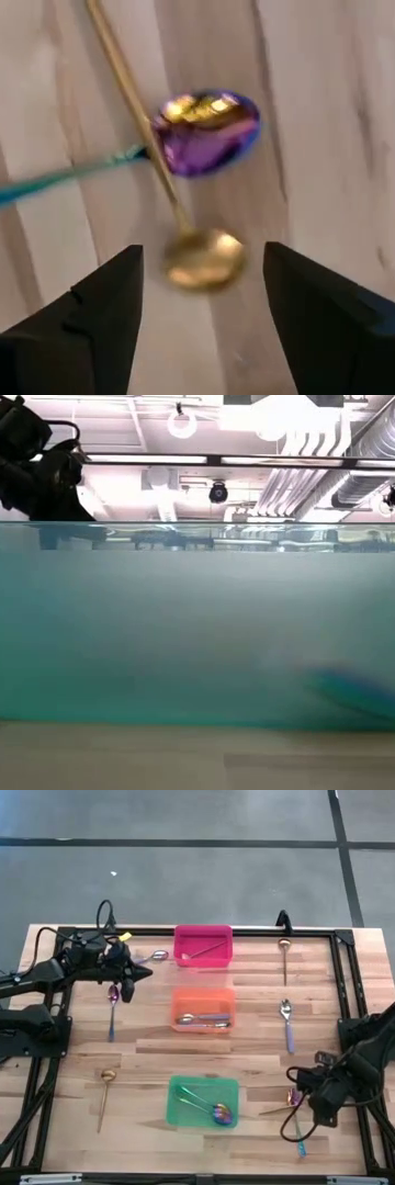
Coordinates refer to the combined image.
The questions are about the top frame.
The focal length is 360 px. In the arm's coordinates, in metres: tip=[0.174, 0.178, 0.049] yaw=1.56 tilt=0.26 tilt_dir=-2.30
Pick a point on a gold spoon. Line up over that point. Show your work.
Gold spoon: at (200, 259)
Going straight down, the gripper lands at: (218, 212)
Gap right in the image ≈ -0.009 m
Gap up in the image ≈ -0.024 m
Image right, in the arm's axes = (cos(yaw), sin(yaw)) = (cos(1.56), sin(1.56)) = (0.011, 1.000)
Image up, in the arm's axes = (-sin(yaw), cos(yaw)) = (-1.000, 0.011)
Move = gap right * image right + gap up * image up = -0.009 * (0.011, 1.000) + (-0.024) * (-1.000, 0.011) = (0.024, -0.009) m
Target = tip + move = (0.174, 0.178) + (0.024, -0.009) = (0.198, 0.169) m
Distance to move = sqrt(0.024^2 + (-0.009)^2) = 0.026 m
Already lined up (within 0.02 m)? 0.026 >= 0.02, so no
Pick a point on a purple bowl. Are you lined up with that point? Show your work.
Purple bowl: at (208, 133)
Going straight down, the gripper lands at: (218, 212)
Gap right in the image ≈ -0.005 m
Gap up in the image ≈ 0.036 m
Image right, in the arm's axes = (cos(yaw), sin(yaw)) = (cos(1.56), sin(1.56)) = (0.011, 1.000)
Image up, in the arm's axes = (-sin(yaw), cos(yaw)) = (-1.000, 0.011)
Move = gap right * image right + gap up * image up = -0.005 * (0.011, 1.000) + 0.036 * (-1.000, 0.011) = (-0.036, -0.005) m
Target = tip + move = (0.174, 0.178) + (-0.036, -0.005) = (0.138, 0.173) m
Distance to move = sqrt((-0.036)^2 + (-0.005)^2) = 0.036 m
Lined up (within 0.02 m)? 0.036 >= 0.02, so no
